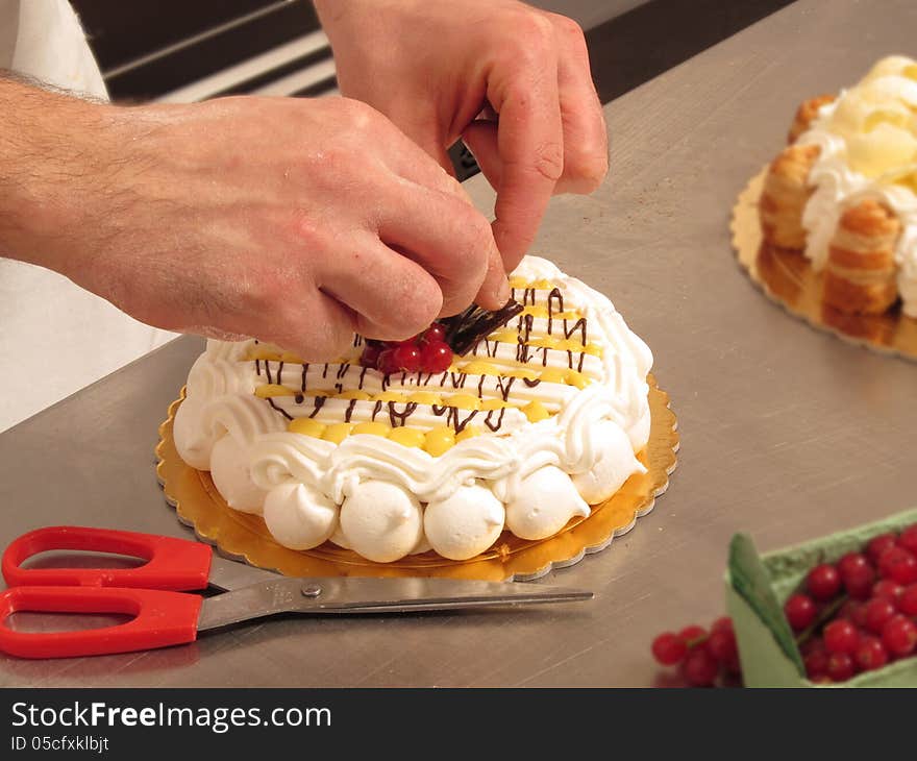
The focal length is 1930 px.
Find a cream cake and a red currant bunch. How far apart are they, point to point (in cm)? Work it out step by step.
Cream cake: pixel (428, 432), depth ≈ 86.7 cm
Red currant bunch: pixel (410, 352), depth ≈ 88.7 cm
Offset in the image plane ≈ 3.7 cm
Depth offset = 88.7 − 86.7 = 2.0 cm
Straight-line distance = √(offset in the image plane² + depth offset²) = √(3.7² + 2.0²) = 4.2 cm
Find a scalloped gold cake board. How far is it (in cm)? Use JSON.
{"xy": [481, 567], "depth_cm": 86.2}
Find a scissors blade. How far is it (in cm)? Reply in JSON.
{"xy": [370, 597], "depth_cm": 83.6}
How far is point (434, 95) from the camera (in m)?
0.932
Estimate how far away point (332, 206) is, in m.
0.791
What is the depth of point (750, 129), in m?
1.198
